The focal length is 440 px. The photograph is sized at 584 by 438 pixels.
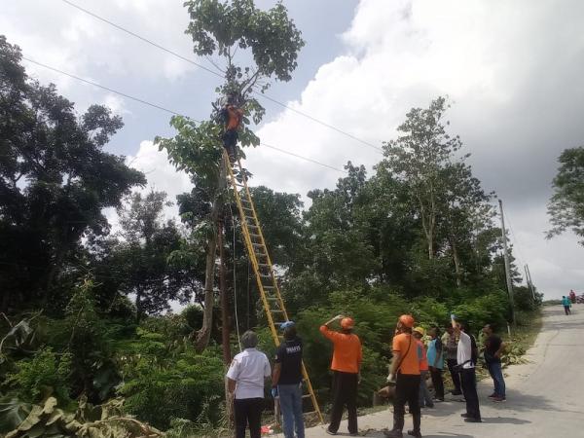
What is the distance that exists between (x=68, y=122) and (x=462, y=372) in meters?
21.1

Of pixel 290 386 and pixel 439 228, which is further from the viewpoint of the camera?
pixel 439 228

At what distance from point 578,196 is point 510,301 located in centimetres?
1102

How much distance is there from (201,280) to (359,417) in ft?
57.7

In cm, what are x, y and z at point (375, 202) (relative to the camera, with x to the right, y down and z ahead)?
(485, -94, 2589)

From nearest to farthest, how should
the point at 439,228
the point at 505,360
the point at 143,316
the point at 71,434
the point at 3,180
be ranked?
the point at 71,434 → the point at 505,360 → the point at 3,180 → the point at 143,316 → the point at 439,228

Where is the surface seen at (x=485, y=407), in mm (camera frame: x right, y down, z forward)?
(3593, 3502, 8266)

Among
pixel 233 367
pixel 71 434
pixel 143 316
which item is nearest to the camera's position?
pixel 233 367

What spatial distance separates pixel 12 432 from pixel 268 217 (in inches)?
561

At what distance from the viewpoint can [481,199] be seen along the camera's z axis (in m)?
28.8

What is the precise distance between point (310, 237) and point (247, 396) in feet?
55.9

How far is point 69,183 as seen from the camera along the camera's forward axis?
20.9 metres

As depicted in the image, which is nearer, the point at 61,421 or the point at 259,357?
the point at 259,357

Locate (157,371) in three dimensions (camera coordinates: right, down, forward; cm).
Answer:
(-271, 306, 893)

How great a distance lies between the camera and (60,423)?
6594 mm

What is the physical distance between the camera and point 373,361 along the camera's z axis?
33.9 ft

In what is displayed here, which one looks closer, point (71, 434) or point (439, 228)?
point (71, 434)

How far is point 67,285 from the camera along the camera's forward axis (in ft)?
62.7

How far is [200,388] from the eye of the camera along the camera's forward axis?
883 cm

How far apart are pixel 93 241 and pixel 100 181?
3093mm

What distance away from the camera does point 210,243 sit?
10320 mm

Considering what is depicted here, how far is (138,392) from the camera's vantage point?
28.6ft

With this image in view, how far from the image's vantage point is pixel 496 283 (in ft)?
102
